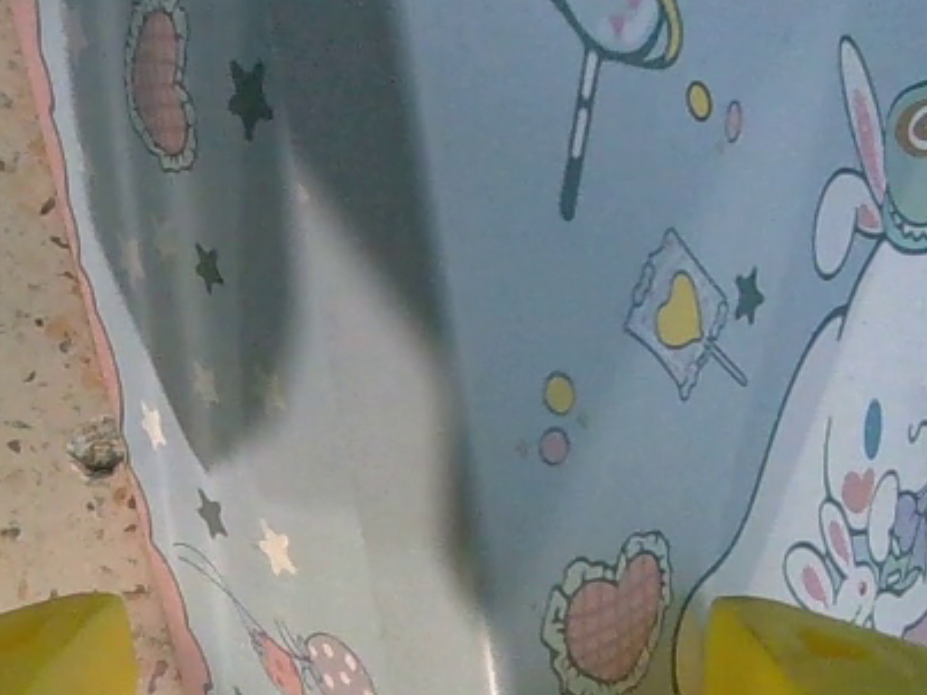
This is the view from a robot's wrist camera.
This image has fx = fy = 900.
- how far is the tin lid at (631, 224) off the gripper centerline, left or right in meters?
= right by 0.018
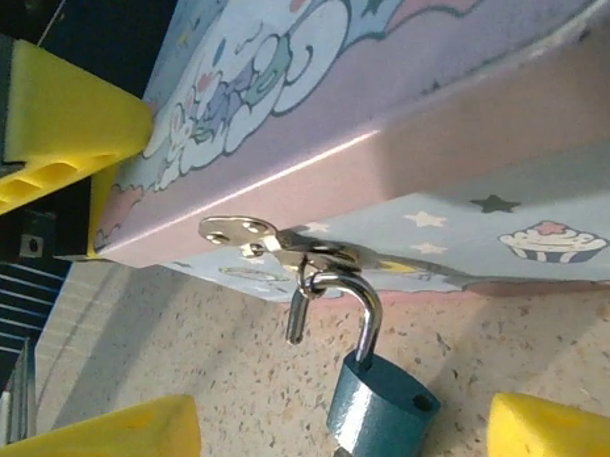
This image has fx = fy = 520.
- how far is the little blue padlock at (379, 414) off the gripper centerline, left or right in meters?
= right by 0.009
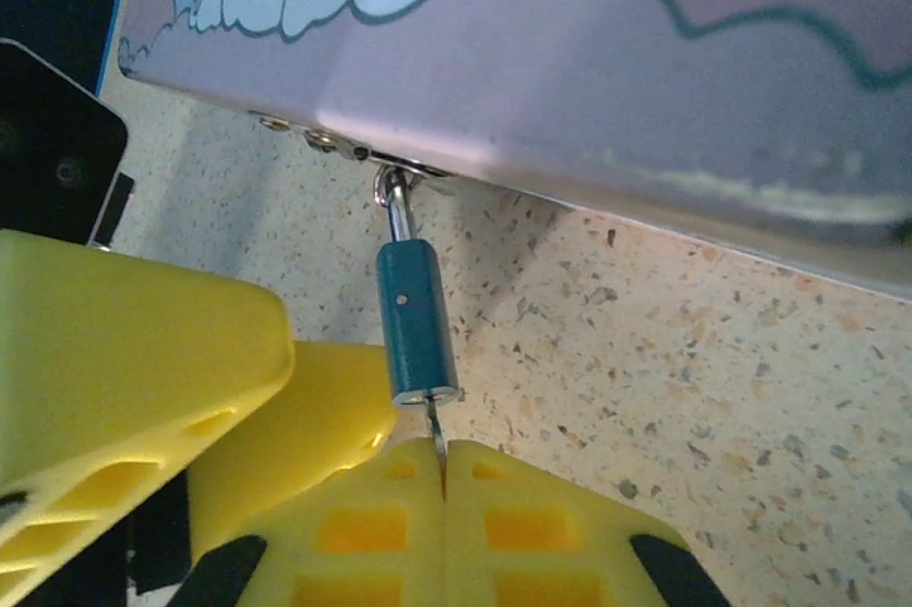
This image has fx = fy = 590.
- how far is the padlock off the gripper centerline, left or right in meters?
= left by 0.005
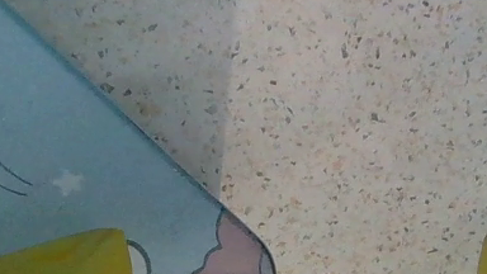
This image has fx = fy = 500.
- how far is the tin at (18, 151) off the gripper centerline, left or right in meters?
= left by 0.063
